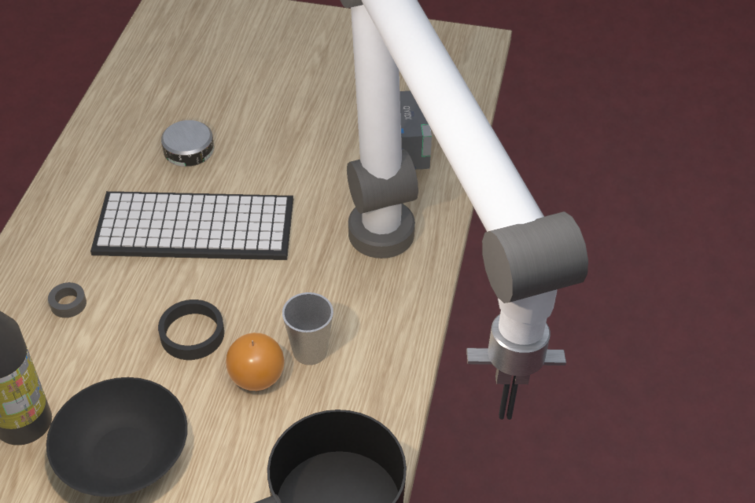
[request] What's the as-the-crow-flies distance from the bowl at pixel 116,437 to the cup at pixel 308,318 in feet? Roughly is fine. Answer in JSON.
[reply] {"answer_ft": 1}
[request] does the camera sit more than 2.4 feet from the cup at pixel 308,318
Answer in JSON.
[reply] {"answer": true}
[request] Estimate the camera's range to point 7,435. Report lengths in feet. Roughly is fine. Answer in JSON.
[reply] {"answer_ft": 5}
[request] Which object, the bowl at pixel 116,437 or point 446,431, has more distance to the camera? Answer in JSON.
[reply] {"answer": "point 446,431"}
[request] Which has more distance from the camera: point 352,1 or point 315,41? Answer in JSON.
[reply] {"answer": "point 315,41"}
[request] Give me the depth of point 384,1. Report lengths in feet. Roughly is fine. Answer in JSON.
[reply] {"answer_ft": 4}
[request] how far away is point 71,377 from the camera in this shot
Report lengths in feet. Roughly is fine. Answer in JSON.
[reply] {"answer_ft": 5}
